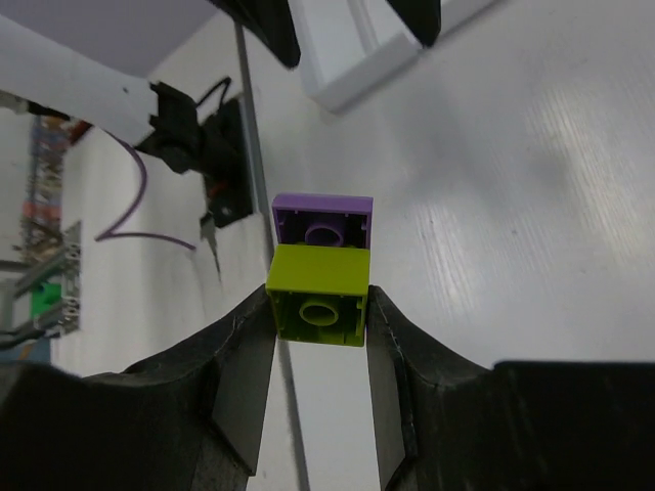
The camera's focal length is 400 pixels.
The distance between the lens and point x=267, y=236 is 21.1 inches.
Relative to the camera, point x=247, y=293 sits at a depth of 21.1 inches.
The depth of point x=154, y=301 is 26.2 inches.
